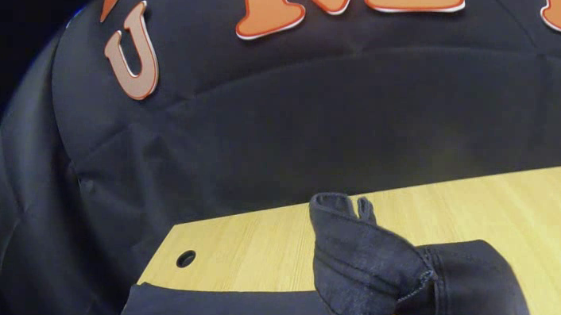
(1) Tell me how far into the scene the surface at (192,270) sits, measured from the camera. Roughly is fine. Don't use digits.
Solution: Forty-six centimetres
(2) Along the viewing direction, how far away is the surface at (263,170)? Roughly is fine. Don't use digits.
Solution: Fifty-one centimetres
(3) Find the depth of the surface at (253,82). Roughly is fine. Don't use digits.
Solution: Forty-two centimetres
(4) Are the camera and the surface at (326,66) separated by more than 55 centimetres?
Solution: Nope
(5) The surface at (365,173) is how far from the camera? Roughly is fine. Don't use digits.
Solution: Forty-five centimetres
